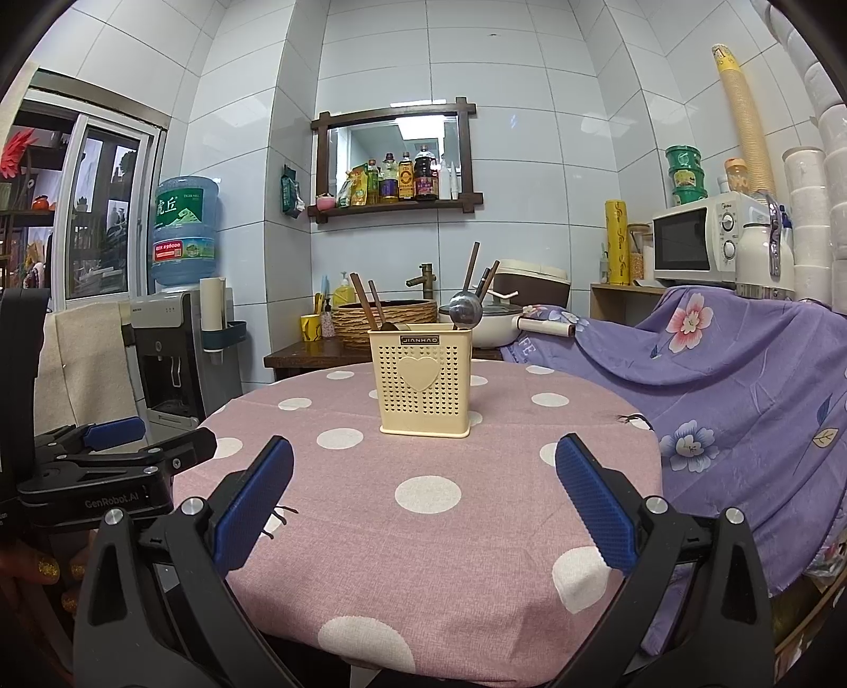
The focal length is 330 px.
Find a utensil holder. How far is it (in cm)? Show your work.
Pixel: (422, 364)
Edges: (375, 378), (469, 381)
Apparent span = sqrt((469 - 375)**2 + (381 - 378)**2) = 94 px
Physical span ~ 13.2 cm
Depth = focal length * physical span / apparent span = 330 * 13.2 / 94 = 46.3 cm
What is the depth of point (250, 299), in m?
1.065
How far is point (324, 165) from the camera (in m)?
1.317
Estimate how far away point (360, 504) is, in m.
0.305
